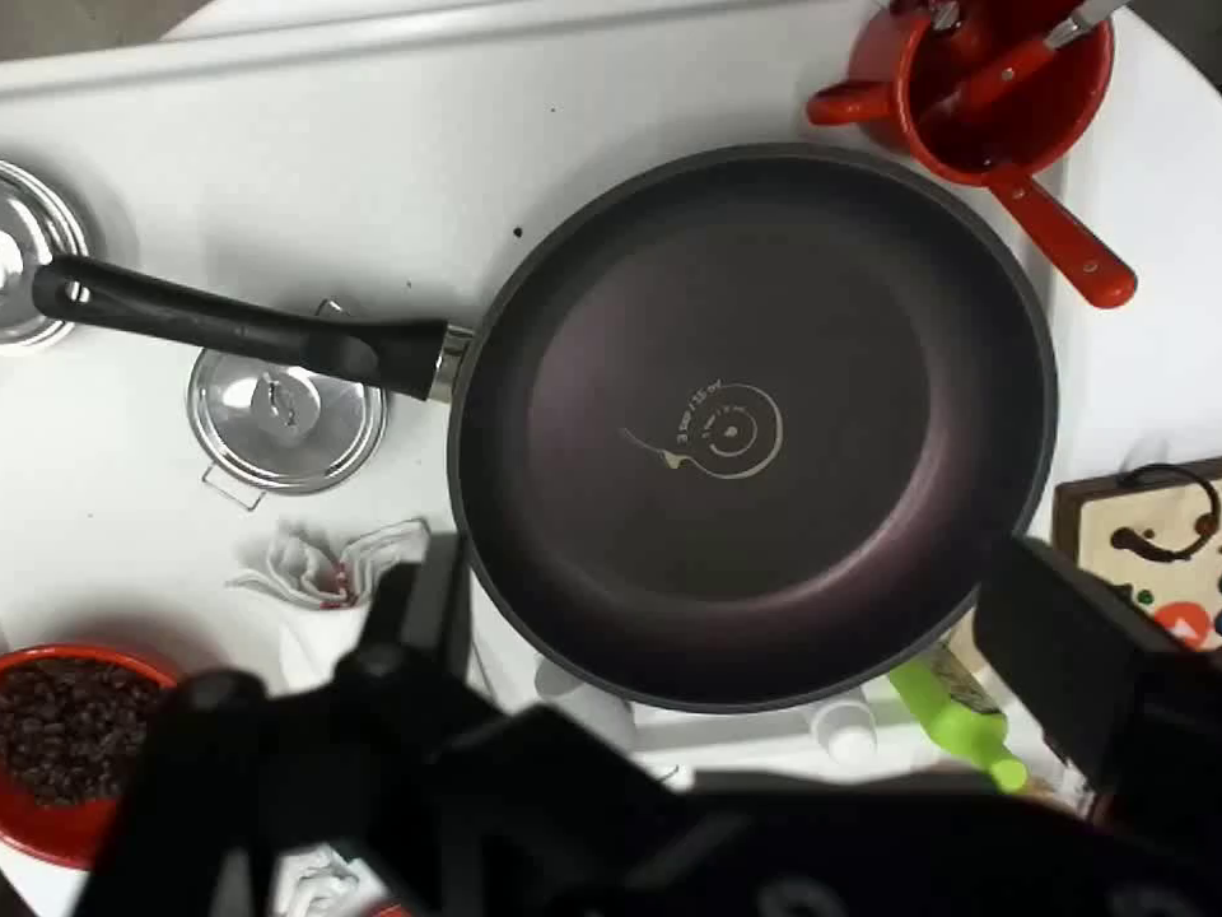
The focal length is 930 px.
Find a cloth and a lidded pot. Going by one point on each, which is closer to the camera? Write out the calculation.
Cloth: pixel (327, 575), depth ≈ 56.5 cm
Lidded pot: pixel (285, 414), depth ≈ 50.4 cm
Depths: 50.4 < 56.5
Answer: lidded pot
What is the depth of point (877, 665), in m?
0.512
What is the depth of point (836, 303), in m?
0.508
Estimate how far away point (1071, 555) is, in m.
0.556
